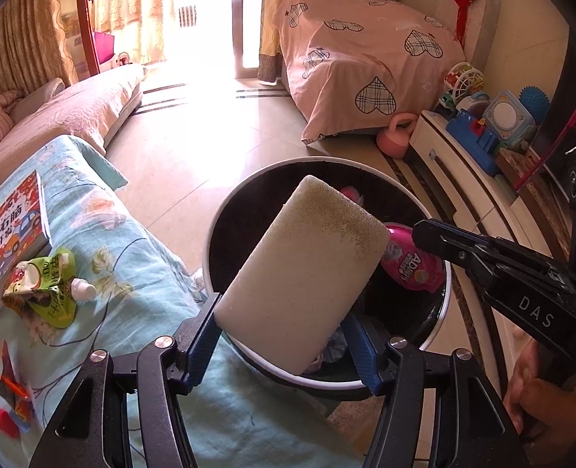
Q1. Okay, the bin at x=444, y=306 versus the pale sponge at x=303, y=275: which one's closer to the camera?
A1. The pale sponge.

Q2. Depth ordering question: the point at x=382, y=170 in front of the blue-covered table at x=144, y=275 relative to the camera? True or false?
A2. False.

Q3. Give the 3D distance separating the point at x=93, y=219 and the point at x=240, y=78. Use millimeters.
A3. 2043 mm.

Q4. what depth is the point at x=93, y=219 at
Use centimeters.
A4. 19.4 cm.

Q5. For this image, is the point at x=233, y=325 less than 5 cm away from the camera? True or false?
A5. False.

